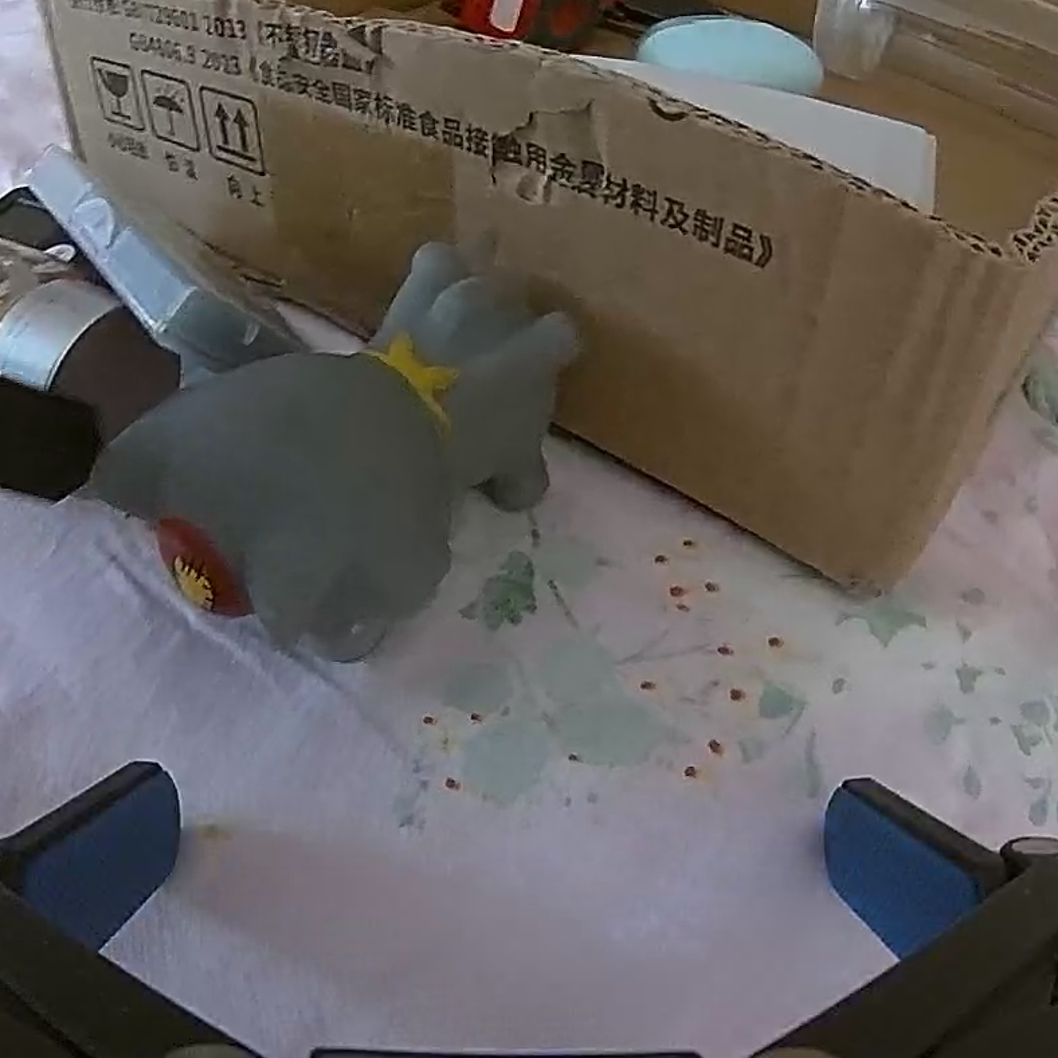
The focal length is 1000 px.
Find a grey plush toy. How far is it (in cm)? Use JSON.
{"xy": [304, 481], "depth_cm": 14.4}
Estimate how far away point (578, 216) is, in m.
0.16
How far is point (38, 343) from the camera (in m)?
0.16
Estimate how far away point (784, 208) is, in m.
0.13
